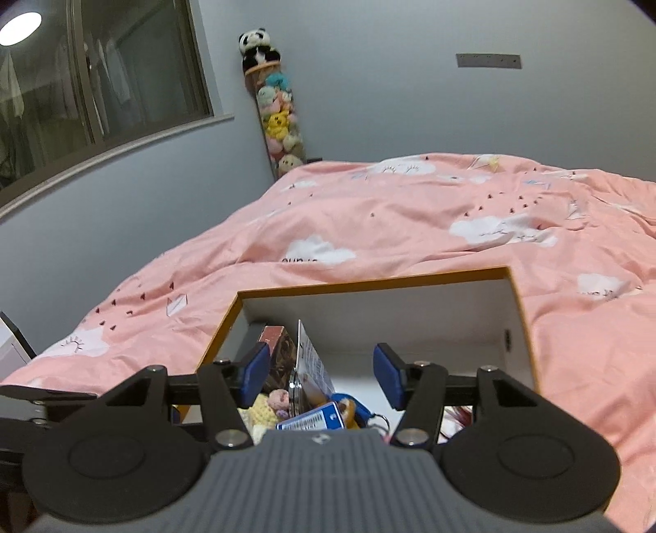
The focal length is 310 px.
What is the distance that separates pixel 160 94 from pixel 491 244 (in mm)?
1939

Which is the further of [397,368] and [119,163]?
[119,163]

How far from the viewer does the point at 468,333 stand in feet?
1.008

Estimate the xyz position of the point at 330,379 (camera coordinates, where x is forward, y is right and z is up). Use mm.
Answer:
(324, 7, -113)

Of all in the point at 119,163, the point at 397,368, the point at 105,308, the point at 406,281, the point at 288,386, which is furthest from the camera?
the point at 119,163

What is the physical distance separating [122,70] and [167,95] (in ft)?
1.221

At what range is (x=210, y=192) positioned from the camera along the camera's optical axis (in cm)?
177.8

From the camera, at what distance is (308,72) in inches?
73.77

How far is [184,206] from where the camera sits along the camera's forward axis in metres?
1.615

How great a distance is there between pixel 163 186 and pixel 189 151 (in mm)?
291

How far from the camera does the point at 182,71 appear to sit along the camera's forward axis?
1.546 meters

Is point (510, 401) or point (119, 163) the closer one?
point (510, 401)

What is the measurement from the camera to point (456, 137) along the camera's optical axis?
174.6cm

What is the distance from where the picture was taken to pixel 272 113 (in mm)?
1970

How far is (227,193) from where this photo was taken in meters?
1.920

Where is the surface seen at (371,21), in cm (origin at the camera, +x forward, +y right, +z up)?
(150.7, 32.1, 169.5)

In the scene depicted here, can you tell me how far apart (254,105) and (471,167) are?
1.732 meters

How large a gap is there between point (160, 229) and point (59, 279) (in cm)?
63.8

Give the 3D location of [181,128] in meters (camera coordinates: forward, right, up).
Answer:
(1.501, -0.827, 0.855)

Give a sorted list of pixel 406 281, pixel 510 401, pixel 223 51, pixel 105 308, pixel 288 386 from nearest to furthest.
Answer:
pixel 510 401
pixel 406 281
pixel 288 386
pixel 105 308
pixel 223 51

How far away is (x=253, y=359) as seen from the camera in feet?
0.341

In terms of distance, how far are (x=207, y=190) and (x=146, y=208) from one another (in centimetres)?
46.2

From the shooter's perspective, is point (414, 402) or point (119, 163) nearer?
point (414, 402)
